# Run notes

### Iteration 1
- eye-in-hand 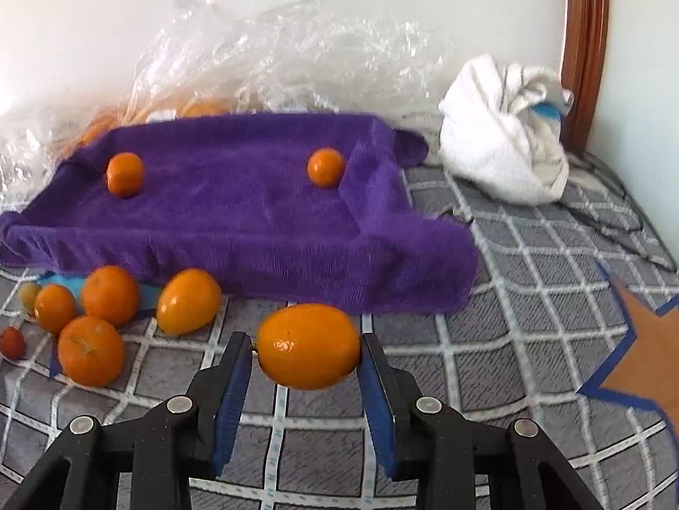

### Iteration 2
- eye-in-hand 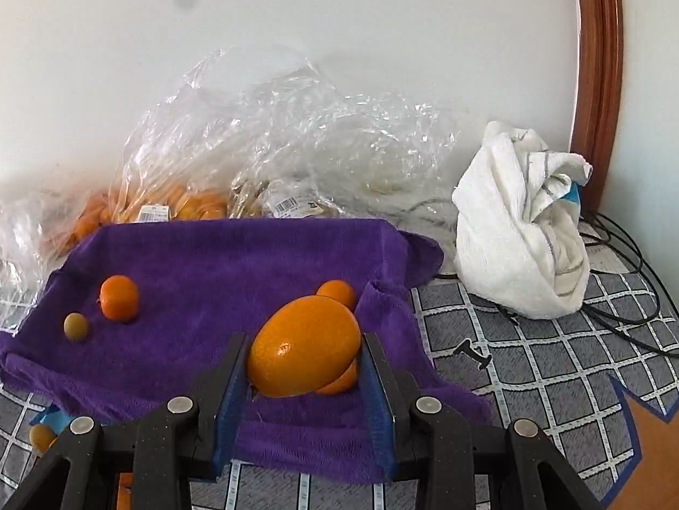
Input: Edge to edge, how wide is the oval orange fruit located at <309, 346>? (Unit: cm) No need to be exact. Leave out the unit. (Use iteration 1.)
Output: 3
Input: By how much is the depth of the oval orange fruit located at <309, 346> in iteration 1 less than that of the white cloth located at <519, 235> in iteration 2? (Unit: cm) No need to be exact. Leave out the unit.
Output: 11
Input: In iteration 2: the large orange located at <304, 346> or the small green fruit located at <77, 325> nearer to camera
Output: large orange
